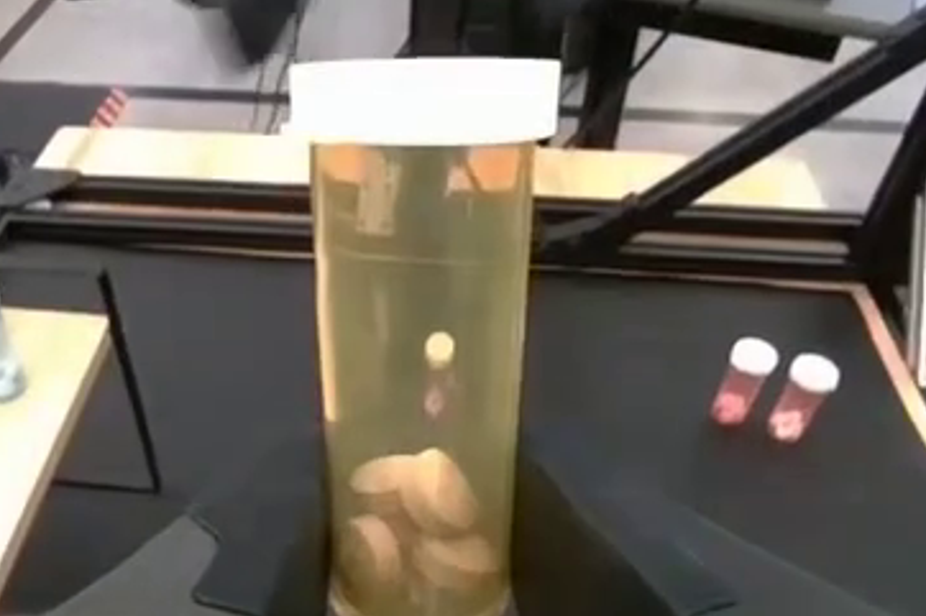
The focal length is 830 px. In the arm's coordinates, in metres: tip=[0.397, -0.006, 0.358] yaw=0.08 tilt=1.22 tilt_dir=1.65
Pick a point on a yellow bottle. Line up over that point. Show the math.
Yellow bottle: at (425, 361)
Where the gripper would land: (418, 461)
Offset right in the picture ≈ -0.001 m
Offset up in the picture ≈ -0.008 m, ignoring height (the point only appears above the landing spot because of the viewpoint)
Picture right, in the arm's axes = (cos(yaw), sin(yaw)) = (cos(0.08), sin(0.08)) = (0.997, 0.080)
Picture up, in the arm's axes = (-sin(yaw), cos(yaw)) = (-0.080, 0.997)
Move = offset right * picture right + offset up * picture up = -0.001 * (0.997, 0.080) + (-0.008) * (-0.080, 0.997) = (0.000, -0.008) m
Target = tip + move = (0.397, -0.006) + (0.000, -0.008) = (0.397, -0.014) m
Distance to move = sqrt(0.000^2 + (-0.008)^2) = 0.008 m
Lined up before moving (within 0.02 m)? 0.008 < 0.02, so yes
